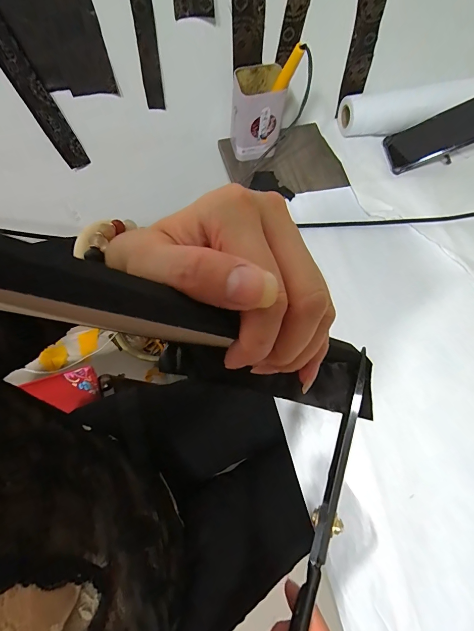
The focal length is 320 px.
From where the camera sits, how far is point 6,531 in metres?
0.195

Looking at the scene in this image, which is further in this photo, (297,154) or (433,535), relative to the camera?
(297,154)

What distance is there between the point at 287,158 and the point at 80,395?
0.607 meters

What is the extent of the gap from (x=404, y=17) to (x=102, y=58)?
431 millimetres

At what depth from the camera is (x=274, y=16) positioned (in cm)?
43.0

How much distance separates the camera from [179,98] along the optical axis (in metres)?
0.498

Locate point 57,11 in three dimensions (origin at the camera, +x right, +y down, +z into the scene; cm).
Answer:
(-22.0, -37.4, 39.3)

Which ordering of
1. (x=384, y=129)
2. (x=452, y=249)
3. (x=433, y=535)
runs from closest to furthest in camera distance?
1. (x=433, y=535)
2. (x=452, y=249)
3. (x=384, y=129)

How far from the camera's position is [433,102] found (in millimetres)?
533

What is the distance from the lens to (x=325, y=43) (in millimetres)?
482

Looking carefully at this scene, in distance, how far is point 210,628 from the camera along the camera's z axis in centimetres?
44.1

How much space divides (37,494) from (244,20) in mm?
578

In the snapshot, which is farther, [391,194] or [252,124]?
[391,194]

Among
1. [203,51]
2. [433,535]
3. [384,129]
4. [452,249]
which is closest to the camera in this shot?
[433,535]

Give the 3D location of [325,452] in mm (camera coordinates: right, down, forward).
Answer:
(111, 173, 404)

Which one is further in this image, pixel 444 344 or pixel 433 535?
pixel 444 344

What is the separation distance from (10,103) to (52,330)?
0.361 meters

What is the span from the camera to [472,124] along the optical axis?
50.4 centimetres

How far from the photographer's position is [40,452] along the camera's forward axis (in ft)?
0.802

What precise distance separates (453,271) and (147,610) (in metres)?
0.546

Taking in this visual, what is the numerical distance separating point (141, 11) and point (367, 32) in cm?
32.9

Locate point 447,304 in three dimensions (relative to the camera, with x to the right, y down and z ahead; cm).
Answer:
(30.5, -1.6, 46.3)

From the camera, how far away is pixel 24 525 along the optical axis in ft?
0.674
